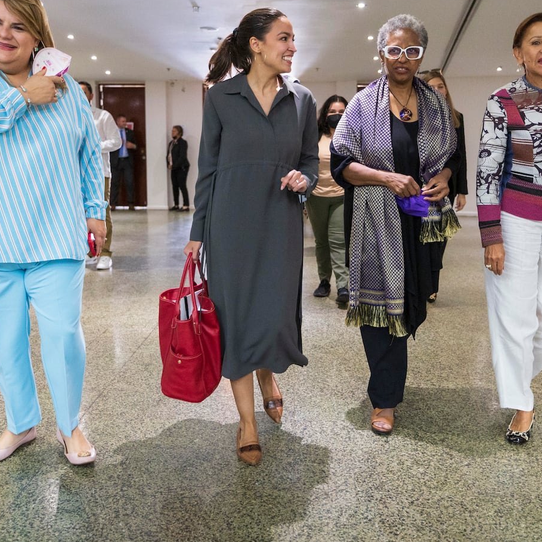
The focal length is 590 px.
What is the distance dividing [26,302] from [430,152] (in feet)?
5.26

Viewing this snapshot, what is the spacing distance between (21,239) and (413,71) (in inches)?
62.1

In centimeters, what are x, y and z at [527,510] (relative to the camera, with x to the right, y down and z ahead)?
(81, 75, 186)

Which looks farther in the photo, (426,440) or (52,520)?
(426,440)

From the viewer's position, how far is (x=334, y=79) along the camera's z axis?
1506 cm

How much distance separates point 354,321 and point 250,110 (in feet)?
3.16

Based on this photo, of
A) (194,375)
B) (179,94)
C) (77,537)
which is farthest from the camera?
(179,94)

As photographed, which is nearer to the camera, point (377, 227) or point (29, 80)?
point (29, 80)

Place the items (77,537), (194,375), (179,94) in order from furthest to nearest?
1. (179,94)
2. (194,375)
3. (77,537)

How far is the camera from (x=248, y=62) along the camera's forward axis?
83.8 inches

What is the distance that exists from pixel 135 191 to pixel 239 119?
14.7 metres

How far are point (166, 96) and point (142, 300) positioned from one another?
12.1m

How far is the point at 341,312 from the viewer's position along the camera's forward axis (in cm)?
444

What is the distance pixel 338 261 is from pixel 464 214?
10843 mm

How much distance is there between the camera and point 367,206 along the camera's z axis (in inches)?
93.7

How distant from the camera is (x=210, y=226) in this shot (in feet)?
6.98

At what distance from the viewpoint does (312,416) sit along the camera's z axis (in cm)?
256

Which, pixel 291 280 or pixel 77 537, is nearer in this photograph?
pixel 77 537

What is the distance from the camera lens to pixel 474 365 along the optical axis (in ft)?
10.7

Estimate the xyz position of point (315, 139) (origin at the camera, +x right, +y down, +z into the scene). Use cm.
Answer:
(18, -52, 230)

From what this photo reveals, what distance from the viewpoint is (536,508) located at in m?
1.87

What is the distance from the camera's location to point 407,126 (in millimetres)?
2345

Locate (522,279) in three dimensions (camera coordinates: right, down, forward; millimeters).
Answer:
(987, 35, 2314)
